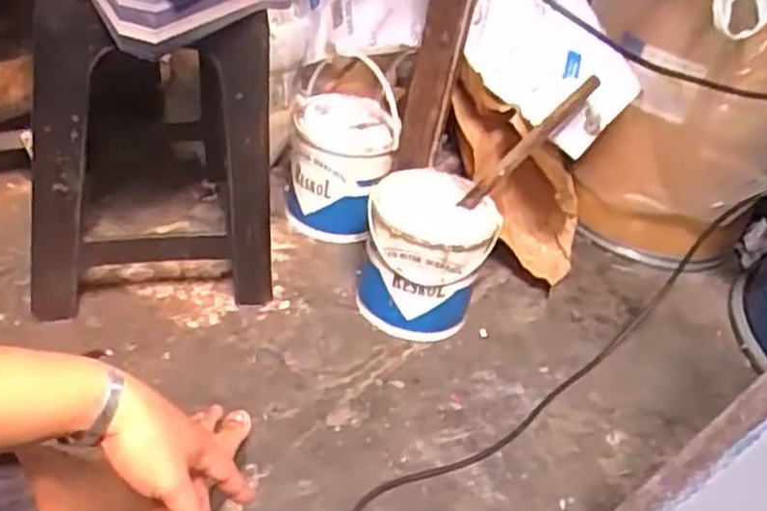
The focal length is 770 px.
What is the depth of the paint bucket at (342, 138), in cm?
120.4
